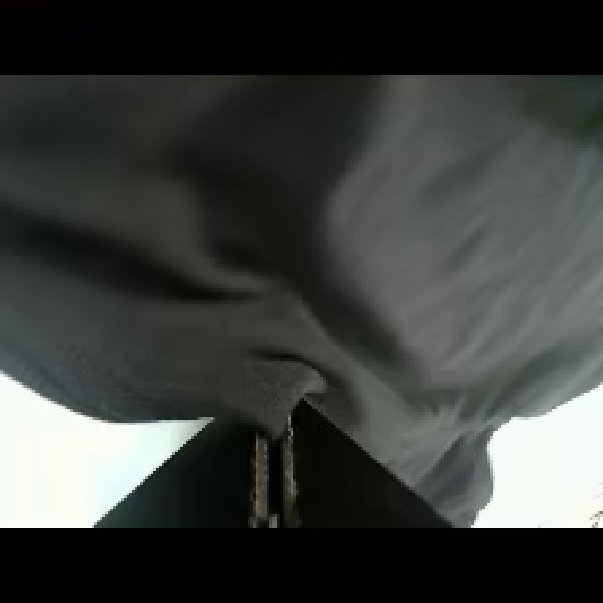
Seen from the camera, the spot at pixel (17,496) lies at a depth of 175 millimetres.
